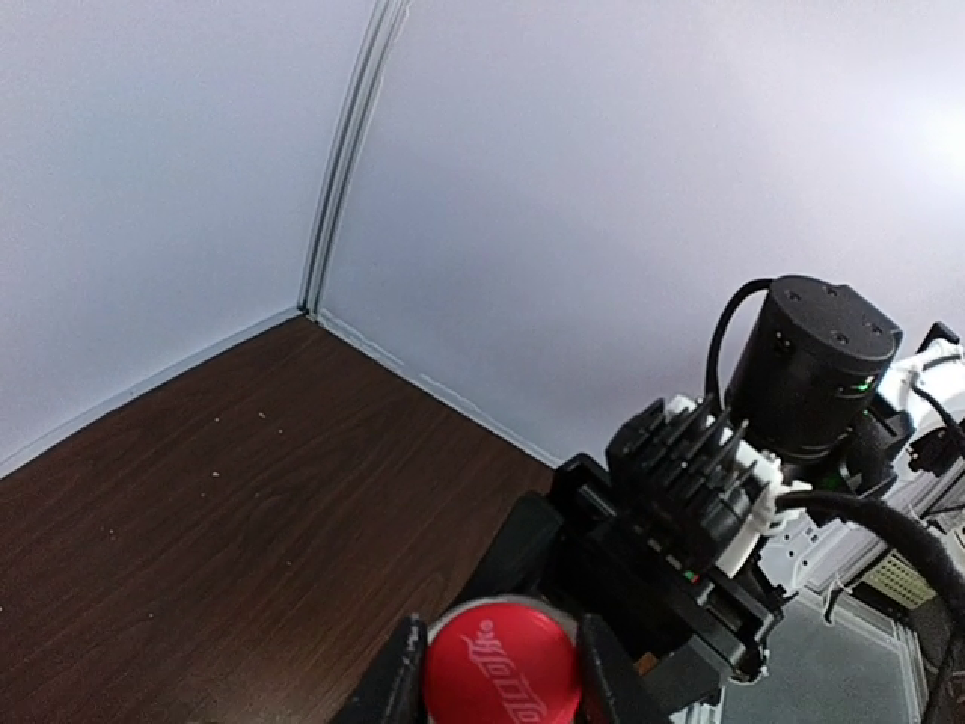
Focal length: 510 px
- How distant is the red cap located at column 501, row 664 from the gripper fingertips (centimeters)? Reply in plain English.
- Right now, the red cap located at column 501, row 664 is 1.3cm from the gripper tips.
